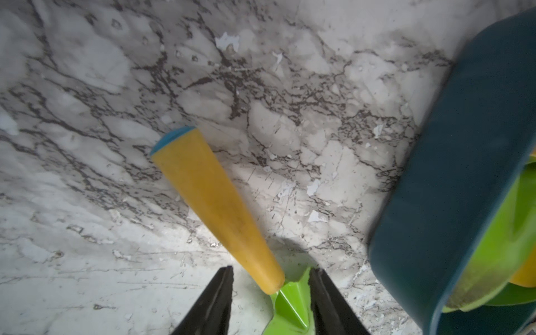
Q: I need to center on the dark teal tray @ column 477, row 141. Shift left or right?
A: Right
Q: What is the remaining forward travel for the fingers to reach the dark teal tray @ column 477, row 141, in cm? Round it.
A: 5 cm
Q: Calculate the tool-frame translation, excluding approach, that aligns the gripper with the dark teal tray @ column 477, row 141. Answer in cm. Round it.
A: Right 13 cm, then up 5 cm
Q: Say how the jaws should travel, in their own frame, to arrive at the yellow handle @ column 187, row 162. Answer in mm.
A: Left 38 mm, then up 53 mm, then forward 16 mm
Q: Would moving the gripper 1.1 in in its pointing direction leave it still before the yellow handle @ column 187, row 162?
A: No
